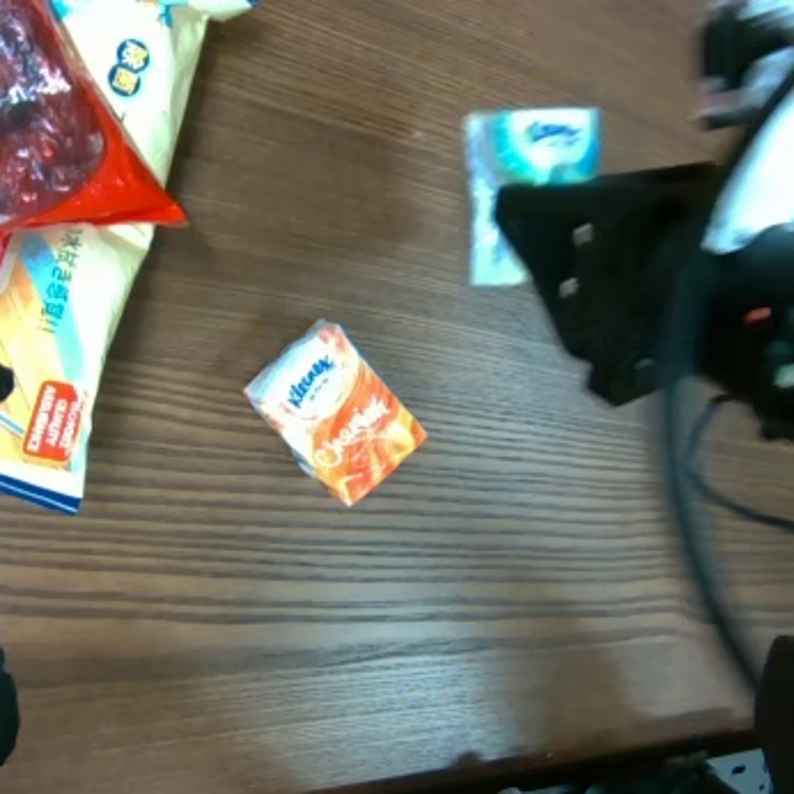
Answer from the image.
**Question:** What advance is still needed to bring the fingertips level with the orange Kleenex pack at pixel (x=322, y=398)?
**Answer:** Looks like 0.229 metres.

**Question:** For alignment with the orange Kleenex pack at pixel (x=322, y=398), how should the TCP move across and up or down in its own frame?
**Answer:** Shift 0.028 metres left and 0.066 metres down.

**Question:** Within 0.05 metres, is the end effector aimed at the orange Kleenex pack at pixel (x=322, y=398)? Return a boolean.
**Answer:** False

